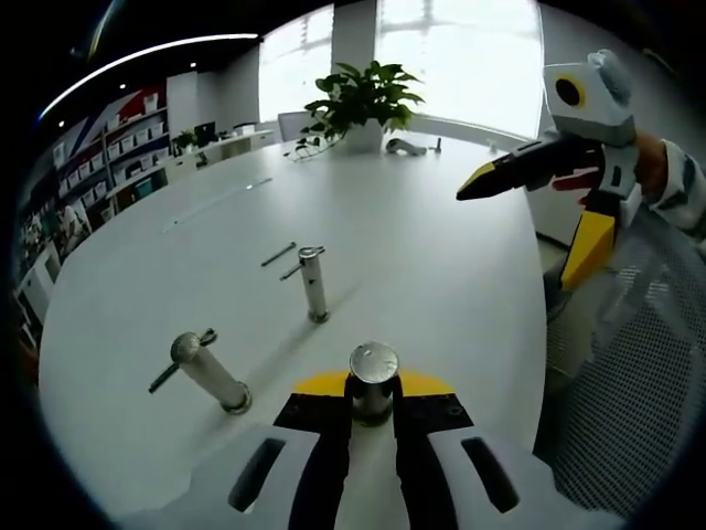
The distance between the lens and pixel x=198, y=275 is 22.0 cm.
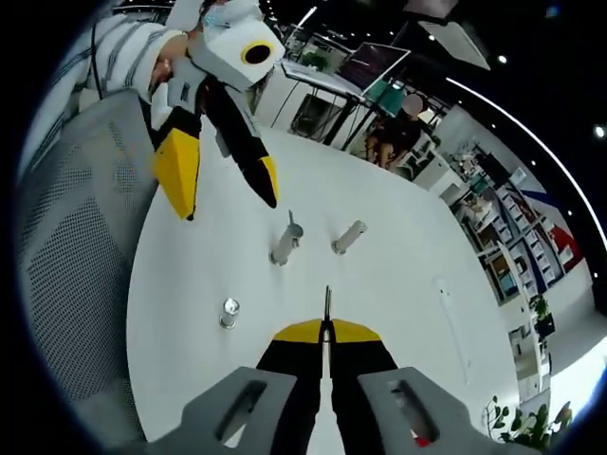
The distance between the lens and pixel x=288, y=88 is 155.1 cm.
